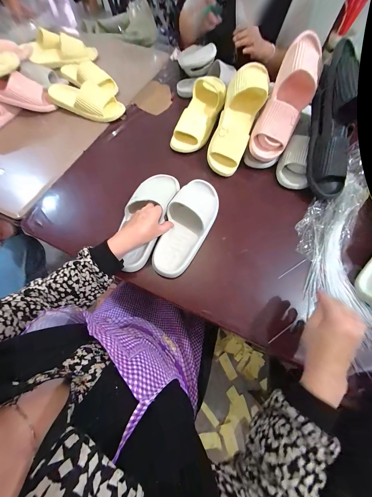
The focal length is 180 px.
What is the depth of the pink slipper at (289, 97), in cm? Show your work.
Edge pixels: (316, 35), (262, 162)
True span parallel to the image plane ≈ 36.8 cm
Apparent span = sqrt((316 - 262)^2 + (162 - 35)^2) = 138 px
Distance from the camera = focal length * true span / apparent span = 180 * 36.8 / 138 = 48.0 cm
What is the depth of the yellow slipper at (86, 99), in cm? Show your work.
Edge pixels: (52, 84), (123, 115)
True span parallel to the image plane ≈ 27.7 cm
Apparent span = sqrt((123 - 52)^2 + (115 - 84)^2) = 77 px
Distance from the camera = focal length * true span / apparent span = 180 * 27.7 / 77 = 64.8 cm
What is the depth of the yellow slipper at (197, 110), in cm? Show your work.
Edge pixels: (216, 77), (182, 153)
True span parallel to the image plane ≈ 28.3 cm
Apparent span = sqrt((216 - 182)^2 + (153 - 77)^2) = 83 px
Distance from the camera = focal length * true span / apparent span = 180 * 28.3 / 83 = 61.4 cm
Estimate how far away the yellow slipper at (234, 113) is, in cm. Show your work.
Edge pixels: (260, 63), (213, 171)
True span parallel to the image plane ≈ 33.8 cm
Apparent span = sqrt((260 - 213)^2 + (171 - 63)^2) = 118 px
Distance from the camera = focal length * true span / apparent span = 180 * 33.8 / 118 = 51.6 cm
